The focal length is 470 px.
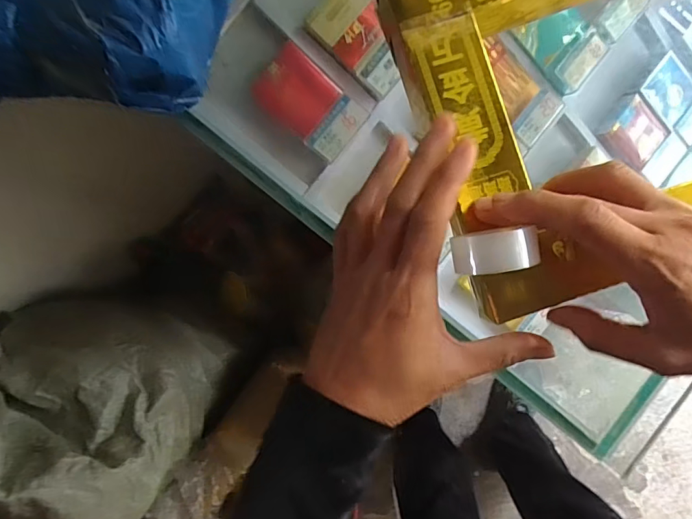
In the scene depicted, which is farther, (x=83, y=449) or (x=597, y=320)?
(x=83, y=449)

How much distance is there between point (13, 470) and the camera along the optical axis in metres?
0.67

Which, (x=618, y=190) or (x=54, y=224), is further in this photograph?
(x=54, y=224)

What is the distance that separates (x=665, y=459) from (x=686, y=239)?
47.87 inches

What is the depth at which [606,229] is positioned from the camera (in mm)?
200

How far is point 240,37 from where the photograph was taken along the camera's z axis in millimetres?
390

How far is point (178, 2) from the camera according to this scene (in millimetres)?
250

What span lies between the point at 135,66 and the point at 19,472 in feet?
2.13

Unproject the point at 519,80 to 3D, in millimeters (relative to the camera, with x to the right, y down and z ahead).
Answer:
(166, -171, 436)

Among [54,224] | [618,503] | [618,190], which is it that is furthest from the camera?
[618,503]

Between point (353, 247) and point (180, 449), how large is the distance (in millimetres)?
765

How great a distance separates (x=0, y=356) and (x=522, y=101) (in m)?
0.80

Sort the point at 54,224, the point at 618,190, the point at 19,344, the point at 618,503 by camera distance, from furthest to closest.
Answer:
the point at 618,503
the point at 54,224
the point at 19,344
the point at 618,190

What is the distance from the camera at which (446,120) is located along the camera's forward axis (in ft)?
0.77

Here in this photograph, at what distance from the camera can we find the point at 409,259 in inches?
9.15

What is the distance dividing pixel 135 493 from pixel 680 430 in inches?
47.08

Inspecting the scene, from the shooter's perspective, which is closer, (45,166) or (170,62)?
(170,62)

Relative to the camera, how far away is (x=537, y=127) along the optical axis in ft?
1.42

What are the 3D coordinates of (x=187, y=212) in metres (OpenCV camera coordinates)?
(-0.349, -0.105, 1.087)

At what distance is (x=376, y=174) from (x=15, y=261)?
75.8 cm

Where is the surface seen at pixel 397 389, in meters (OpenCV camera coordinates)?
(0.027, 0.068, 0.244)

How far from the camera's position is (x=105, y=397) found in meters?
0.78

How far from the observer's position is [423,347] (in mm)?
242
